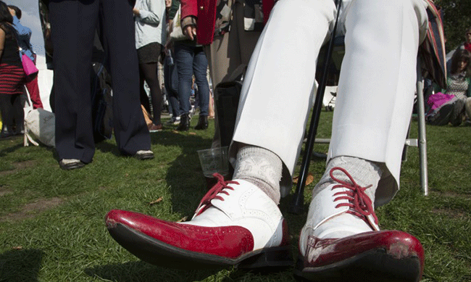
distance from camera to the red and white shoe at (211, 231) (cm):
81
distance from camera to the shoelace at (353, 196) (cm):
85
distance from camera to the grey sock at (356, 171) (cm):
89
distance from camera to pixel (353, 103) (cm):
93
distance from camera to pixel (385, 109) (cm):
92
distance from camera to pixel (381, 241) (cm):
70
